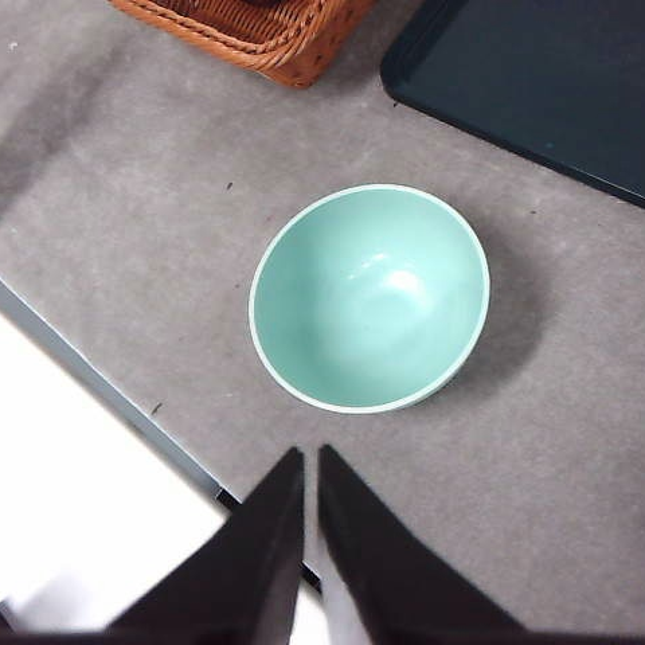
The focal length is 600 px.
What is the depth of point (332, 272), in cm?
34.0
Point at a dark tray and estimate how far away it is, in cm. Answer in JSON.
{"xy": [593, 93], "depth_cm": 34.6}
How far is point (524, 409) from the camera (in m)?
0.305
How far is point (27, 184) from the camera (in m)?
0.480
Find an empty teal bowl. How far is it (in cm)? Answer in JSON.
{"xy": [370, 297], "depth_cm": 34.4}
